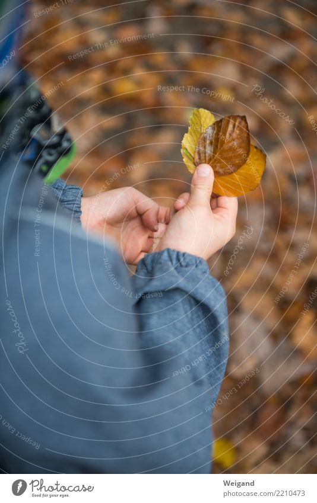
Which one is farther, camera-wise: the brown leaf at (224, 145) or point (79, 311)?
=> the brown leaf at (224, 145)
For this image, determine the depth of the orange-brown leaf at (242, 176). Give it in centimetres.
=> about 77.5 cm
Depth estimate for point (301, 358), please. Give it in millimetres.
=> about 1089 mm
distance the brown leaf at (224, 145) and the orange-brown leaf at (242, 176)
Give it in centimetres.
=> about 3.6 cm
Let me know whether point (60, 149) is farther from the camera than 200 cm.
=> no
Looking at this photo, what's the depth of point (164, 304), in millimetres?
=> about 708 mm
